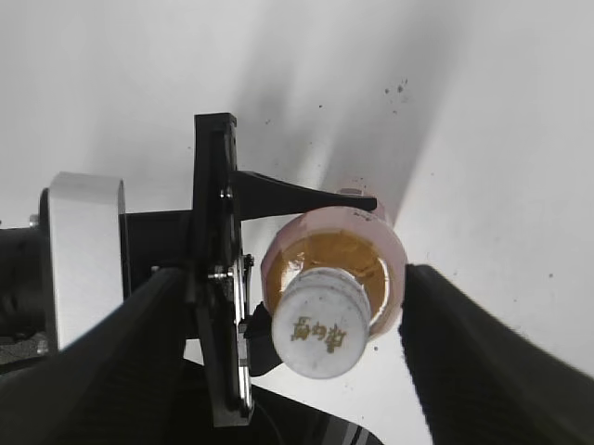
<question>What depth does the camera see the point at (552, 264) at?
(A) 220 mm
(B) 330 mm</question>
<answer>B</answer>
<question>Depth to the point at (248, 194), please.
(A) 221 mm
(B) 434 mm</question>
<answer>A</answer>
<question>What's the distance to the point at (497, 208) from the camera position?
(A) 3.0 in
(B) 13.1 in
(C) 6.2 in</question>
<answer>B</answer>
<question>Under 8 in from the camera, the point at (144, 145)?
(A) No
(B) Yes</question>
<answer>A</answer>
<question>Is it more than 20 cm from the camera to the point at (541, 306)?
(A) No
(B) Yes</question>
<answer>B</answer>
